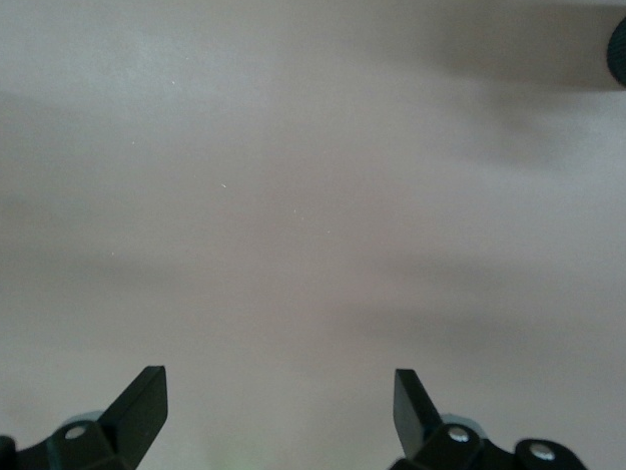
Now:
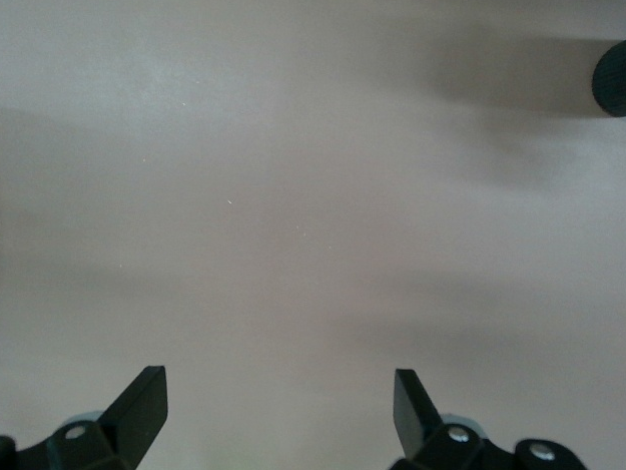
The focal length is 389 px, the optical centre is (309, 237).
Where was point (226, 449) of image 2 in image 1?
[226, 437]
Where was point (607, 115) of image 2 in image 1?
[622, 88]
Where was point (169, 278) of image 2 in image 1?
[163, 265]
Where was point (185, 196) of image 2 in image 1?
[177, 180]
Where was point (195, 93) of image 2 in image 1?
[185, 71]
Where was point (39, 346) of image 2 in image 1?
[32, 336]
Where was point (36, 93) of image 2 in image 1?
[17, 73]
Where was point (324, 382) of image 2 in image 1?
[324, 370]
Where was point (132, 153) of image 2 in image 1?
[121, 136]
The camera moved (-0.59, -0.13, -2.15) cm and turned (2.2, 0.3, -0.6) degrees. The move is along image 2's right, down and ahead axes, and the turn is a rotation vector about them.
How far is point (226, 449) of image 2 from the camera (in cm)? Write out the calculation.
In image 1: (226, 437)
Lens distortion: small
Corrected for the turn = (226, 437) rotated by (-2.2, -0.3, 0.6) degrees = (220, 456)
Parallax in y = 456 − 449 = 7 px, too small to triangulate
Estimated depth ≈ 61.8 cm
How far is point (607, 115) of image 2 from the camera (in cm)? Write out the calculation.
In image 1: (622, 88)
Lens distortion: small
Corrected for the turn = (622, 88) rotated by (-2.2, -0.3, 0.6) degrees = (616, 109)
Parallax in x = 616 − 607 = 9 px, too small to triangulate
Estimated depth ≈ 51.6 cm
